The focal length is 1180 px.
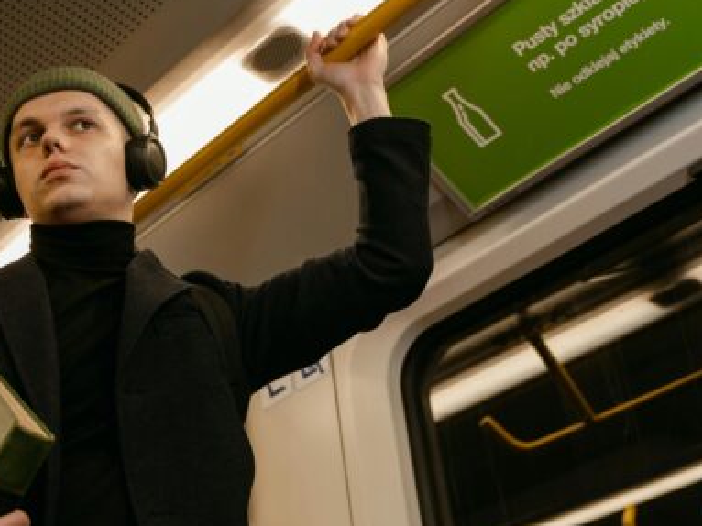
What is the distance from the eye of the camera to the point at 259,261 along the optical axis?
301 centimetres

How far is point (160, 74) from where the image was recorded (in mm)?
2700

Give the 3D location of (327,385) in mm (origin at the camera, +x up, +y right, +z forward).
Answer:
(-290, -56, 2764)

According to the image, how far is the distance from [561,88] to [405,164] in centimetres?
59

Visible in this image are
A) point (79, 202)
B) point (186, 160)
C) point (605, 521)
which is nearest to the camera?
point (79, 202)

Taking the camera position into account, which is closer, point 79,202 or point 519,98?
point 79,202

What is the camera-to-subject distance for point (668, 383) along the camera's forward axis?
235 centimetres

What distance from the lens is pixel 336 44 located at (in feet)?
7.23

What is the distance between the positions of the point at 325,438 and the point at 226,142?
28.2 inches

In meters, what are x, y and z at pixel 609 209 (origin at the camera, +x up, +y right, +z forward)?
(0.10, 0.51, 2.35)

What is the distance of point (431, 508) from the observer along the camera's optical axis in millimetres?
2550

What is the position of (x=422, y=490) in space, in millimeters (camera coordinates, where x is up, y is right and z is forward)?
(-499, 157, 2569)

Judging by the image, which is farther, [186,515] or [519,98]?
[519,98]

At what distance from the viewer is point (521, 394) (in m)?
2.56

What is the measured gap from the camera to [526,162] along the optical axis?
2.43 m

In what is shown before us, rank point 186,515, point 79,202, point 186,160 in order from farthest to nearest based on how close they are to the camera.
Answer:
point 186,160 > point 79,202 > point 186,515

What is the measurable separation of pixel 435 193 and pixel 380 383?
1.48 ft

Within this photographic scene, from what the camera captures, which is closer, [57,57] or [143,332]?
[143,332]

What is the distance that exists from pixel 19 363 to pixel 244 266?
1525 mm

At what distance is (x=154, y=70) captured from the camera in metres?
2.69

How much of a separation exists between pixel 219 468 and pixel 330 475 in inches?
45.7

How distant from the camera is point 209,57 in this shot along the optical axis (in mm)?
2667

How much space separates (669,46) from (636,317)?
0.55 meters
